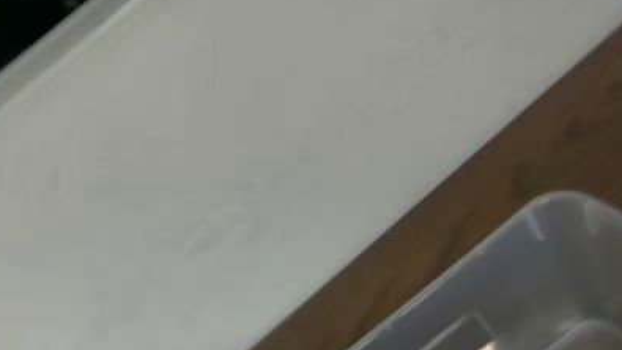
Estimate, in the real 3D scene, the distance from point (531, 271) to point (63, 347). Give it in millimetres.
431
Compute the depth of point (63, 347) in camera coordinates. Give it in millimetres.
484
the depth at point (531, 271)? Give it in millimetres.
365
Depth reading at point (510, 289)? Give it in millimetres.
363
